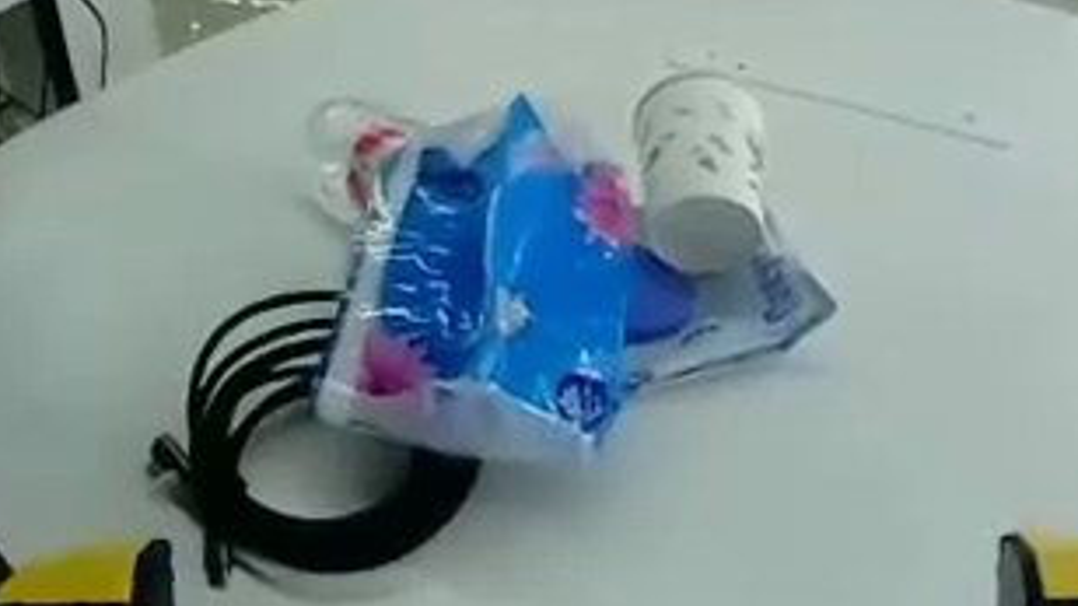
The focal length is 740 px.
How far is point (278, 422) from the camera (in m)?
0.278
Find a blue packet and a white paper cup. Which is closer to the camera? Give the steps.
Blue packet: at (481, 331), depth ≈ 23.2 cm
White paper cup: at (698, 131), depth ≈ 34.3 cm
Comparison: 23.2 < 34.3
Answer: blue packet
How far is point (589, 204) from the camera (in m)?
0.297
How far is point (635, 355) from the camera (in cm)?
31.0
